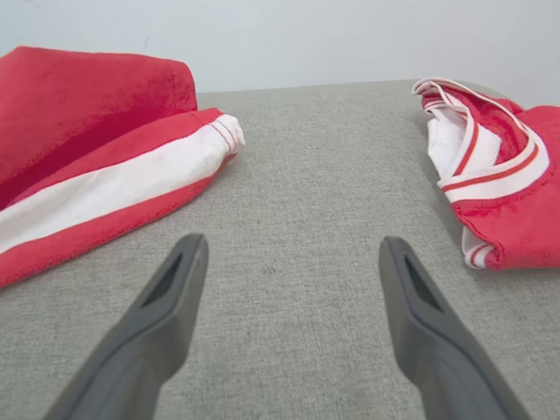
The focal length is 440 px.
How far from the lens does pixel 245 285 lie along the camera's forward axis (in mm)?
215

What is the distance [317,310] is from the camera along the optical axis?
0.204 m

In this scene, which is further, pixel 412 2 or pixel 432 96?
pixel 412 2

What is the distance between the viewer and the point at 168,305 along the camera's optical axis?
3.36 inches

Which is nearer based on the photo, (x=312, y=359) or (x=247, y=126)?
(x=312, y=359)

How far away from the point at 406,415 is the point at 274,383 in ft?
0.172

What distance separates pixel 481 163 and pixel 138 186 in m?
0.194

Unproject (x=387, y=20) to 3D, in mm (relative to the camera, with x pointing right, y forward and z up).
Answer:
(163, 647, 288)

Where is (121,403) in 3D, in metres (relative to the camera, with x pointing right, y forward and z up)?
(-0.024, 0.069, -0.029)

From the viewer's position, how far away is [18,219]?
0.734ft

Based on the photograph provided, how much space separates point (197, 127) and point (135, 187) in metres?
0.056

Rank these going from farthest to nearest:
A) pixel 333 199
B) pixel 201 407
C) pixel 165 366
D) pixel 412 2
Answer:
pixel 412 2 → pixel 333 199 → pixel 201 407 → pixel 165 366

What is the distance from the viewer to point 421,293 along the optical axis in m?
0.088

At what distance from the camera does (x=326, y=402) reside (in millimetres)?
175

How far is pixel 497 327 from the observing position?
198 mm

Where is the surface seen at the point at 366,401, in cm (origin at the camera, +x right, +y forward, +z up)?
(3.4, 17.5, -7.5)

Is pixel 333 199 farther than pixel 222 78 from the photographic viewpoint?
No

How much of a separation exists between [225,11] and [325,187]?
17.78 inches

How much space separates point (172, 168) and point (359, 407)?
16.0cm

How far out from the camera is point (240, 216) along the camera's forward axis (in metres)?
0.253

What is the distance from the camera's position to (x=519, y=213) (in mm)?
220

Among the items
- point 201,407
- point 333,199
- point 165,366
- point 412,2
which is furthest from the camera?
point 412,2

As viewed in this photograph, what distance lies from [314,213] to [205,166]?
7.0 cm
